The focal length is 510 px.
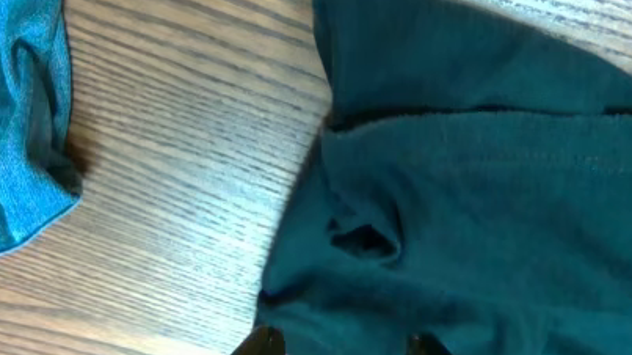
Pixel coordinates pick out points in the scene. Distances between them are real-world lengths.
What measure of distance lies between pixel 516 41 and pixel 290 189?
0.10 m

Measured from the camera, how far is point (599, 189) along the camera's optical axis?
0.582 ft

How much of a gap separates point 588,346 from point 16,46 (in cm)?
24.8

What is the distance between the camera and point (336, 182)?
0.601 feet

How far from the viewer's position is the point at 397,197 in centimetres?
18.5

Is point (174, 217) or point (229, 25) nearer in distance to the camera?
point (229, 25)

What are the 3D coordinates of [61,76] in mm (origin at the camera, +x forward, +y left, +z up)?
(178, 86, 34)

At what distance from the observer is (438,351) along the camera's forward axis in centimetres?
8.1

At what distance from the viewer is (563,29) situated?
0.16 meters

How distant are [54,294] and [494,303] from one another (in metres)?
0.19

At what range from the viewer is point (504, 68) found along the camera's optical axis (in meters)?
0.16

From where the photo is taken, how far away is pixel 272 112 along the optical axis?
18.2 cm

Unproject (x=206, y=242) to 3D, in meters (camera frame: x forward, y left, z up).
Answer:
(0.211, 0.044, -0.026)

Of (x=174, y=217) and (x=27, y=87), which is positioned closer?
(x=27, y=87)

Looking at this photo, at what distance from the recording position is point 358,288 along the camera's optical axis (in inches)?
8.31

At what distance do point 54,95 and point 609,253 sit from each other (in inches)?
8.33

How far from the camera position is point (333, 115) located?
7.02 inches

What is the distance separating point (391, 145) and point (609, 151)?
76 mm

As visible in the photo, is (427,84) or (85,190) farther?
(85,190)

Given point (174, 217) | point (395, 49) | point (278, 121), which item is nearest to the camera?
point (395, 49)

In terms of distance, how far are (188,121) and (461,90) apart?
96mm

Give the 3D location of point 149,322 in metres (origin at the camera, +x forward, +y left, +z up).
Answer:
(0.235, 0.074, -0.065)

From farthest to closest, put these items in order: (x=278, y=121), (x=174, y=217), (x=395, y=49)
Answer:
(x=174, y=217), (x=278, y=121), (x=395, y=49)
